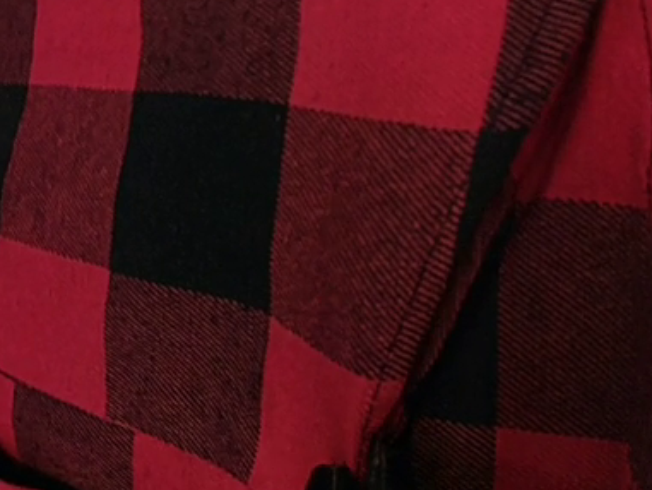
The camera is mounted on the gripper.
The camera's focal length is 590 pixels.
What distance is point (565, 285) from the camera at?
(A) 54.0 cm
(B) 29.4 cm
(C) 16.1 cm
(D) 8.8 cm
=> D
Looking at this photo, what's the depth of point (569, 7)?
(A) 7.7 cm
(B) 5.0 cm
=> A
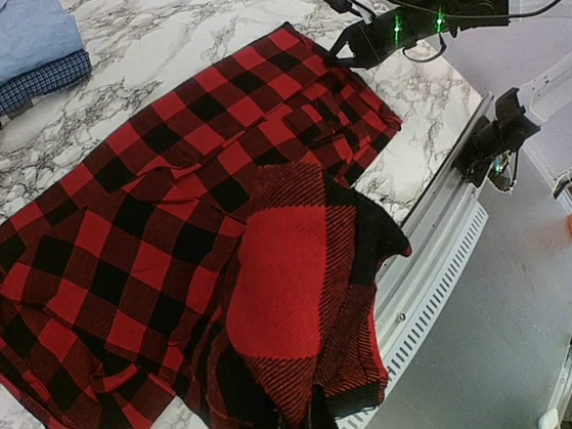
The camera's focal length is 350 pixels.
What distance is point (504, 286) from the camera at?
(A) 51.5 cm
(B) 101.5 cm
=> A
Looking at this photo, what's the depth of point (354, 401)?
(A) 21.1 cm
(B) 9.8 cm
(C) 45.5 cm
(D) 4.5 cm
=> B
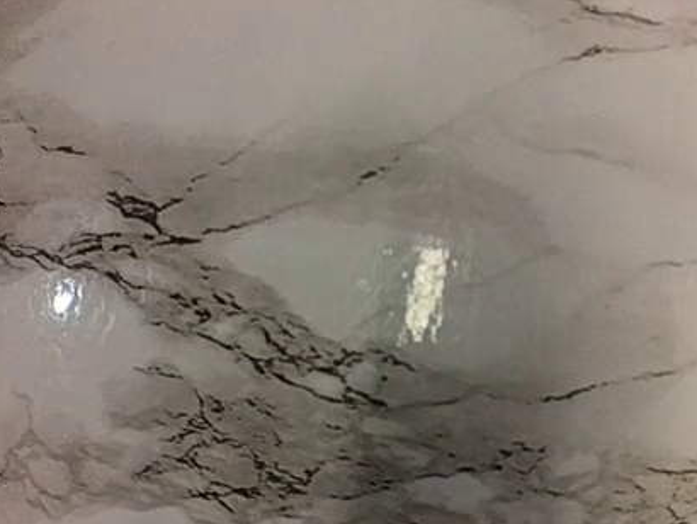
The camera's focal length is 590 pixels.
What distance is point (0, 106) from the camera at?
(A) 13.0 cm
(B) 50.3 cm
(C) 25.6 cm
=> A
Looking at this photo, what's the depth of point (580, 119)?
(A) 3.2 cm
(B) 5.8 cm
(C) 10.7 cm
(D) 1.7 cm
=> C
